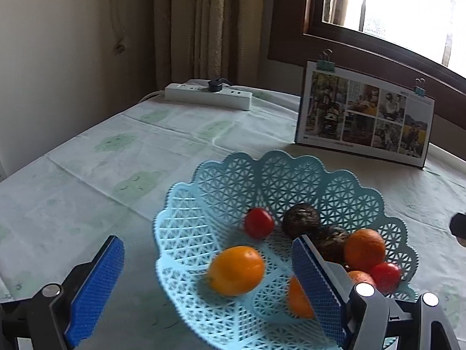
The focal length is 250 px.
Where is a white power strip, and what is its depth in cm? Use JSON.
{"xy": [232, 99], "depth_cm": 50.5}
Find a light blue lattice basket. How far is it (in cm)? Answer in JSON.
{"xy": [200, 221], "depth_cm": 22.0}
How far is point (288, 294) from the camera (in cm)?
16.1
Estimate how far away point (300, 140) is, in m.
0.399
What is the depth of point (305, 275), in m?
0.094
